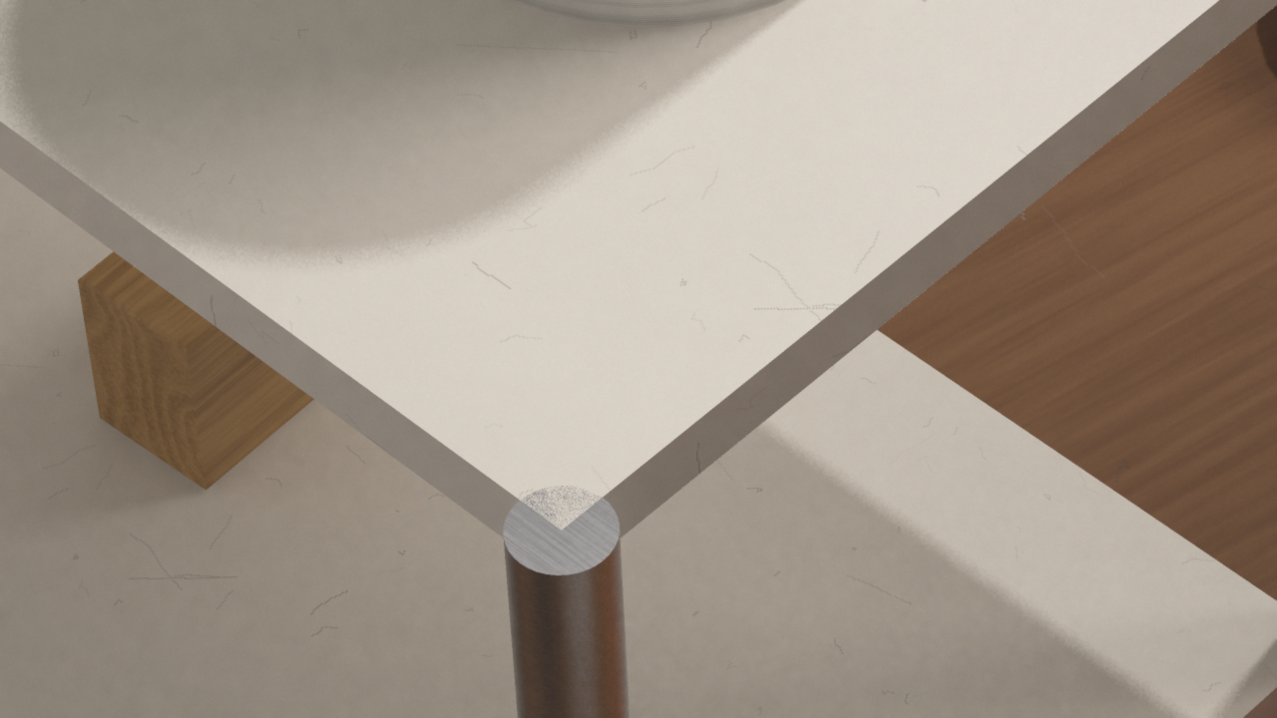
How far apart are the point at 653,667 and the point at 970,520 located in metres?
0.07

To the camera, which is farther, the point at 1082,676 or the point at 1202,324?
the point at 1202,324

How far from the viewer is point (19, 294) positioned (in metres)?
1.13

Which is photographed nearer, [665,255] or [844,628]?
[665,255]

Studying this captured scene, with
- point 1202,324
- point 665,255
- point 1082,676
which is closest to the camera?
point 665,255

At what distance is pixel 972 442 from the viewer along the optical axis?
109.9cm

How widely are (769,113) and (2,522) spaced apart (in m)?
0.28

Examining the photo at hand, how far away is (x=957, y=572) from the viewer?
3.533 feet

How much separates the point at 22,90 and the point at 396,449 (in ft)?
0.30

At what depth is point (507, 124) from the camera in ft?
2.86

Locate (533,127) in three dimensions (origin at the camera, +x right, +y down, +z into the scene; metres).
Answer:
(-0.017, -0.037, 0.871)

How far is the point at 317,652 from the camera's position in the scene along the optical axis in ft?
3.51

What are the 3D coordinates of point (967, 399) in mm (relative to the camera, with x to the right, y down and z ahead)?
(66, 8, 1107)

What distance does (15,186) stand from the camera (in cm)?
115.5

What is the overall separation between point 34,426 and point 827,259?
0.30 metres

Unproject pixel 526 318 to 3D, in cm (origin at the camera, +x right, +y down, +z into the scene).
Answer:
(-1.7, -0.6, 84.4)

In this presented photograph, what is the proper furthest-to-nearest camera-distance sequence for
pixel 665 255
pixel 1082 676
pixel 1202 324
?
pixel 1202 324 > pixel 1082 676 > pixel 665 255

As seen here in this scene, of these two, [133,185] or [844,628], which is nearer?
[133,185]

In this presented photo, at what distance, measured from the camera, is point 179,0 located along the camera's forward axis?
89.3cm

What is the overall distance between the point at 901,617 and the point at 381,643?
101 mm

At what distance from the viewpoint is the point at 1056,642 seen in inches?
41.90

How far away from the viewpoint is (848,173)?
2.829 ft

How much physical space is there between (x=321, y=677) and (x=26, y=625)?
0.06 m
